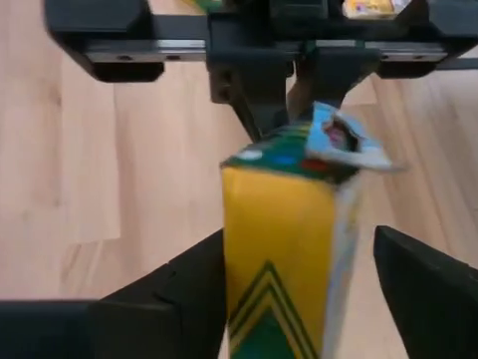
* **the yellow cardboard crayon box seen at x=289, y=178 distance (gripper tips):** 4.4 cm.
